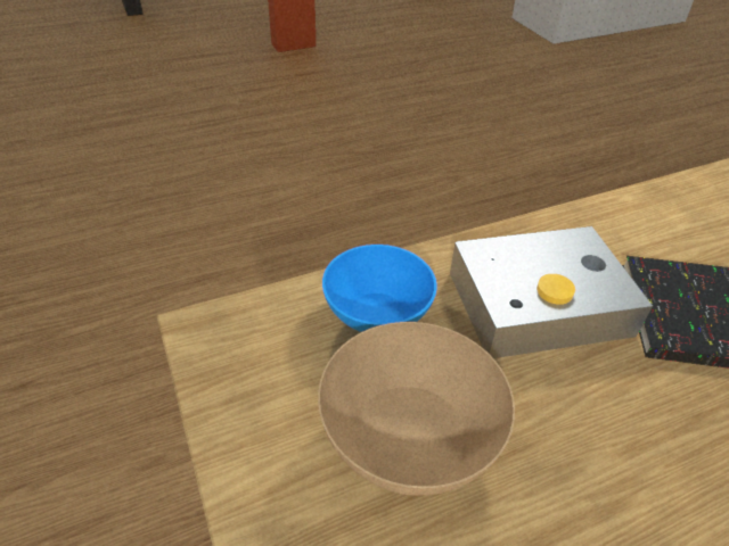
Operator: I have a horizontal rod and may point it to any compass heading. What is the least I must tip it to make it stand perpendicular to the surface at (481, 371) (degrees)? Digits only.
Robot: 20
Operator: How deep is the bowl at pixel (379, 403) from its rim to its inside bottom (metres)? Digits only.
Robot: 0.06
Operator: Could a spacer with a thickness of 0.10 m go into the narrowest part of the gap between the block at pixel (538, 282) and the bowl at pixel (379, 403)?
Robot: no
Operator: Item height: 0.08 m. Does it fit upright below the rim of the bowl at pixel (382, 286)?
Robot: no
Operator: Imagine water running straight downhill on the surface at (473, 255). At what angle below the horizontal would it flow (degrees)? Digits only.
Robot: 0
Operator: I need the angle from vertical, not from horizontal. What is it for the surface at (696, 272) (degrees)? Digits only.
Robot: 90
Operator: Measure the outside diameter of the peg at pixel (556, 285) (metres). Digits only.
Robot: 0.04
